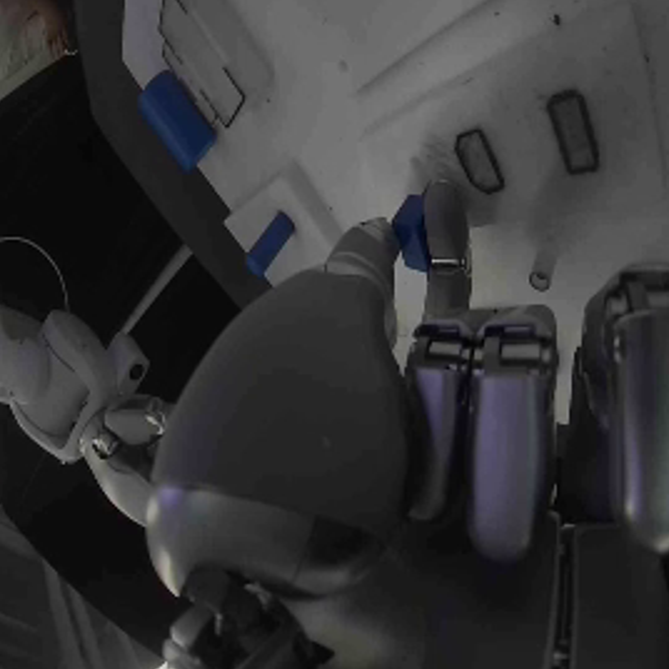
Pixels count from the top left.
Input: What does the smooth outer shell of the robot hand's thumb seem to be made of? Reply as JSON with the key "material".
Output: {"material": "plastic"}
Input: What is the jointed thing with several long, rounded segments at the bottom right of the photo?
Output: It is a robot hand with jointed fingers.
Input: What distance separates pixel (413,111) from the small blue peg near (415,233)? Tell me briefly.
Output: About 3.8 cm.
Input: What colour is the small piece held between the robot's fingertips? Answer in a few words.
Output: Dark blue
Input: Distance of pixel (515,66) from the lens? Tell me briefly.
Output: 7.7 cm.
